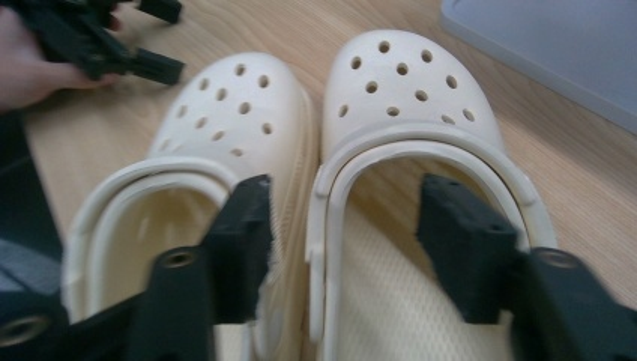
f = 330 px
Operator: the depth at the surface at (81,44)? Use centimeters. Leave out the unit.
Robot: 25.2
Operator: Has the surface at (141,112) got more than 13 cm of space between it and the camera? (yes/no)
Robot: Yes
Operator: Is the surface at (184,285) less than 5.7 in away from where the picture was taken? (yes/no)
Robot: Yes
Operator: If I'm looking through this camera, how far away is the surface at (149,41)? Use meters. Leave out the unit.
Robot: 0.345
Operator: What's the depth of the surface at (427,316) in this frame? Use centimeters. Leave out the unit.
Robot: 17.6
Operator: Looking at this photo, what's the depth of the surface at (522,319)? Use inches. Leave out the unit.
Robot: 2.6
